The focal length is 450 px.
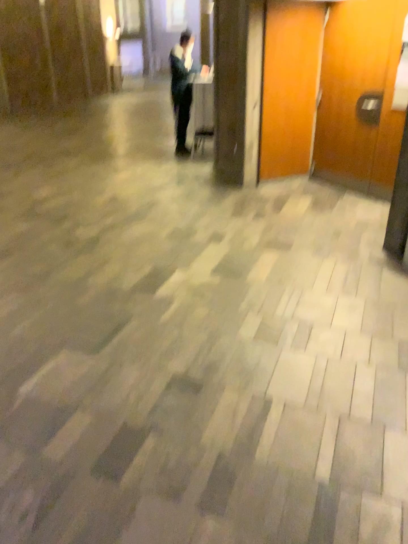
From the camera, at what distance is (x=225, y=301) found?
11.1 ft

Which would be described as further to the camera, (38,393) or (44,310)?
(44,310)

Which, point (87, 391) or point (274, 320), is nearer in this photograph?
point (87, 391)

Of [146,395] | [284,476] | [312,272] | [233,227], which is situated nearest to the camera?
[284,476]

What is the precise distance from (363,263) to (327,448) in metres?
2.29

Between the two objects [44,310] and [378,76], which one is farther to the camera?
[378,76]

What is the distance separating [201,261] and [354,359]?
1.75 m

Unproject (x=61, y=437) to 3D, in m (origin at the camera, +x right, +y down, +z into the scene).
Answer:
(-0.68, 0.82, 2.16)

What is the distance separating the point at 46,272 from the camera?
12.9 ft

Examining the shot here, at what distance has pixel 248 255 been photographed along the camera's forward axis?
420 centimetres

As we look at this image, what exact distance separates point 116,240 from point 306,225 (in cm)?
204

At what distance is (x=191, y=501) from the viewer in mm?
1836

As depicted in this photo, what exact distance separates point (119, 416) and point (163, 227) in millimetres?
2897

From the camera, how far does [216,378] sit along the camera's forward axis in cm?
257

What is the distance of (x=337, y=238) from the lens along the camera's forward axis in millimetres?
4609

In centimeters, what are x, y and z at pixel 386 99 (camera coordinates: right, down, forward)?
(196, -177, 481)

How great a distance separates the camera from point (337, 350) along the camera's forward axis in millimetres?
2785

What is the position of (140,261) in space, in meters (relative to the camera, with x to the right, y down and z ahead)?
(-0.57, -0.04, 4.11)

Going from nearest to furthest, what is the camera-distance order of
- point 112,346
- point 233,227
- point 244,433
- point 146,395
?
point 244,433 → point 146,395 → point 112,346 → point 233,227

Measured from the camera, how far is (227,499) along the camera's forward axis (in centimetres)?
185

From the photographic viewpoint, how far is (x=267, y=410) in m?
2.32

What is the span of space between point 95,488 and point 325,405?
3.91 feet

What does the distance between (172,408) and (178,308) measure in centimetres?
106
